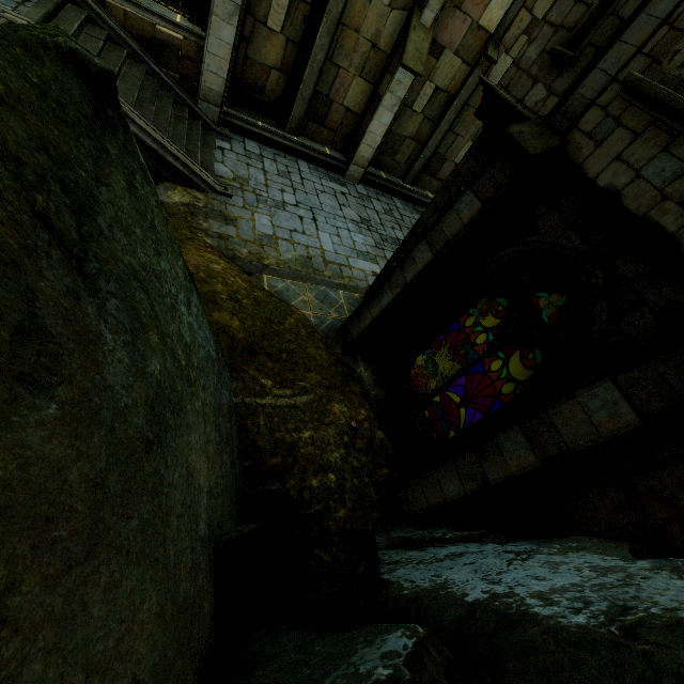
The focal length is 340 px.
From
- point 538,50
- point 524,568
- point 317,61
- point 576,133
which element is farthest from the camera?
point 317,61

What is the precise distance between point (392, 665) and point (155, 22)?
579 inches

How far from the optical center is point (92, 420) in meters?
1.23

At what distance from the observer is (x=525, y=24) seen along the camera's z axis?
1265 centimetres

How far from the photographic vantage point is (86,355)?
126 cm

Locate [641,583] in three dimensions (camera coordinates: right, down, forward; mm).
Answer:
(1712, 1376, 1953)

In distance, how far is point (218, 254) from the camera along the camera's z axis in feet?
26.3

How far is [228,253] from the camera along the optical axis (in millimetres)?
8617

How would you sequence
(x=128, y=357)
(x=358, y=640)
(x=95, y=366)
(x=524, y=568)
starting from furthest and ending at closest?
1. (x=524, y=568)
2. (x=358, y=640)
3. (x=128, y=357)
4. (x=95, y=366)

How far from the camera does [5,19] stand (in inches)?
251

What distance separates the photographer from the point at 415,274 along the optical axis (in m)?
6.43

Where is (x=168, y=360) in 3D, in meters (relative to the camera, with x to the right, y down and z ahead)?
(-1.03, 0.11, 2.03)

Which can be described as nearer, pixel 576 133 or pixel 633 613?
pixel 633 613

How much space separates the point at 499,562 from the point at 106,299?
339 centimetres

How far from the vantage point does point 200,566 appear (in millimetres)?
2045

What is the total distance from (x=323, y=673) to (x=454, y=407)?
7686 millimetres

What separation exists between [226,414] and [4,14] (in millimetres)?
9020

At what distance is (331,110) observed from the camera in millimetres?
13562

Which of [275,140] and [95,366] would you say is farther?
[275,140]

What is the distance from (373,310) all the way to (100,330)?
20.2ft

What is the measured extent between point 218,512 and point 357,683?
1.80m

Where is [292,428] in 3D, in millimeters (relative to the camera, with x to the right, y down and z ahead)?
(-830, 1437, 5711)

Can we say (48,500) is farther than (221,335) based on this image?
No
